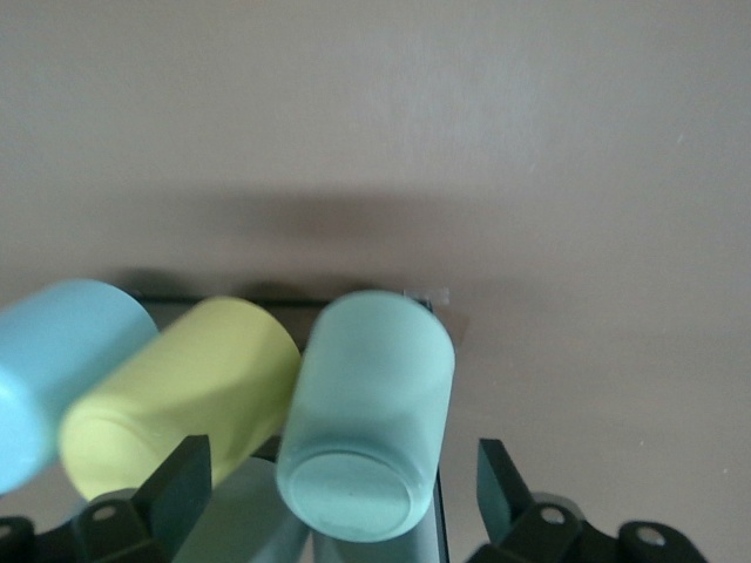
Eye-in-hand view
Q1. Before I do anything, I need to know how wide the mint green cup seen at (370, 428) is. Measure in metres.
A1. 0.062 m.

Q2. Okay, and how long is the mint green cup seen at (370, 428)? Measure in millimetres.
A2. 104 mm.

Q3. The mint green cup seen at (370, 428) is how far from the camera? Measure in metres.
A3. 0.161 m.

